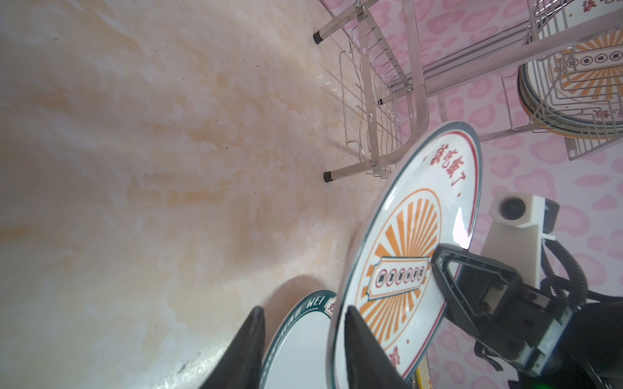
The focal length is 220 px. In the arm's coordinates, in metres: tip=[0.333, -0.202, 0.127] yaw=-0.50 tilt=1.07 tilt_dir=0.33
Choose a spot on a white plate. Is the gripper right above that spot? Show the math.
White plate: pixel (425, 209)
Where the gripper would land: (178, 291)
Offset right in the image ≈ 0.086 m
Offset up in the image ≈ 0.051 m
Image right, in the arm's axes = (cos(yaw), sin(yaw)) = (cos(-0.50), sin(-0.50)) = (0.878, -0.479)
Image up, in the arm's axes = (-sin(yaw), cos(yaw)) = (0.479, 0.878)
Move = offset right * image right + offset up * image up = 0.086 * (0.878, -0.479) + 0.051 * (0.479, 0.878) = (0.100, 0.004) m
Goal = tip + move = (0.333, -0.202) + (0.100, 0.004) = (0.433, -0.198) m
Length of the move = sqrt(0.100^2 + 0.004^2) = 0.100 m
Lined up (within 0.02 m)? 0.100 >= 0.02, so no
